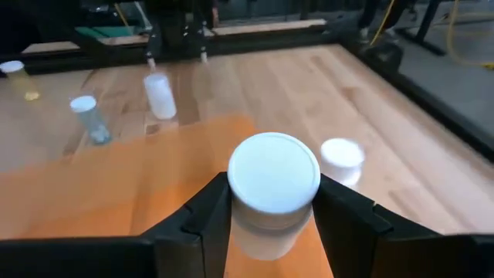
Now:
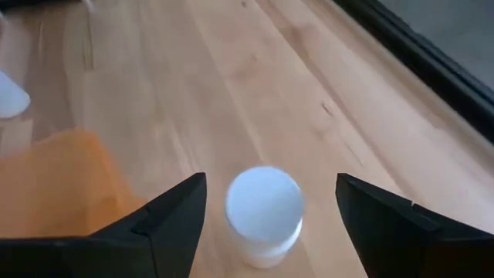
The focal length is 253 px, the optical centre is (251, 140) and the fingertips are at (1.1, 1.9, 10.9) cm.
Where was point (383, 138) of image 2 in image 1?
[413, 158]
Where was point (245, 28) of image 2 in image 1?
[311, 85]
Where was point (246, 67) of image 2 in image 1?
[313, 108]
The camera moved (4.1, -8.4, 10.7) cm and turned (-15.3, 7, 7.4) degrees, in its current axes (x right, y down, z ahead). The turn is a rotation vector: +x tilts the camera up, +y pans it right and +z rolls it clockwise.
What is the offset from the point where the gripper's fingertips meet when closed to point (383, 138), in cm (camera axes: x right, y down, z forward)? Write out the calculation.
Same point in image 1: (413, 158)
Lens distortion: small
With the camera's turn undone = (413, 158) rotated by (15.3, -7, -7.4) degrees = (373, 72)
Disparity in y = 72 − 138 = -66 px
Pixels from centre = 72 − 140 = -68 px
Depth = (focal length × move down − pixels from centre × move ahead) / disparity = (253 × (-8.4) − (-68) × 10.7) / (-66) = (-2125.2 − (-727.6)) / (-66) = -1397.6 / (-66) = 21.2 cm
Right of the camera = (x − centre x) × depth / focal length = (383 − 251) × 21.2 / 253 = 11.1 cm
Down from the camera = (y − centre y) × depth / focal length = (138 − 140) × 21.2 / 253 = -0.2 cm
Offset = (right, down, depth) − fingertips = (11.1, -0.2, 21.2) − (1.1, 1.9, 10.9) = (10.0, -2.1, 10.3) cm
Is that point where the fingertips would close? no
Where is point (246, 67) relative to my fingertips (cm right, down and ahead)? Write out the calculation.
Same point in image 1: (313, 108)
Lens distortion: small
With the camera's turn undone = (313, 108) rotated by (15.3, -7, -7.4) degrees = (275, 30)
Disparity in y = 30 − 67 = -37 px
Pixels from centre = 30 − 140 = -110 px
Depth = (focal length × move down − pixels from centre × move ahead) / disparity = (253 × (-8.4) − (-110) × 10.7) / (-37) = (-2125.2 − (-1177)) / (-37) = -948.2 / (-37) = 25.6 cm
Right of the camera = (x − centre x) × depth / focal length = (246 − 251) × 25.6 / 253 = -0.5 cm
Down from the camera = (y − centre y) × depth / focal length = (67 − 140) × 25.6 / 253 = -7.4 cm
Offset = (right, down, depth) − fingertips = (-0.5, -7.4, 25.6) − (1.1, 1.9, 10.9) = (-1.6, -9.3, 14.7) cm
Is that point where the fingertips would close? no
